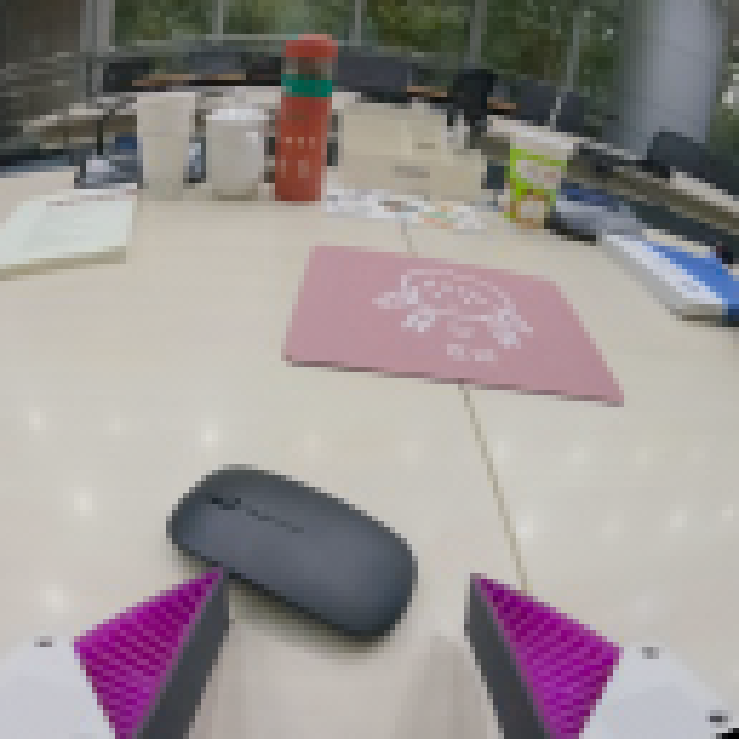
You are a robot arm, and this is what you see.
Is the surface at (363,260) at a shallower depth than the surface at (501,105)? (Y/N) Y.
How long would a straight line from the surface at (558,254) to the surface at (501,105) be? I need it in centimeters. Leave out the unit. 361.8
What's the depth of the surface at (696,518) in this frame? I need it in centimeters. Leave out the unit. 25.9
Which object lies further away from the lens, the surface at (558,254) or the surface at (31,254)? surface at (558,254)
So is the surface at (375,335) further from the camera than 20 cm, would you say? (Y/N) Y.
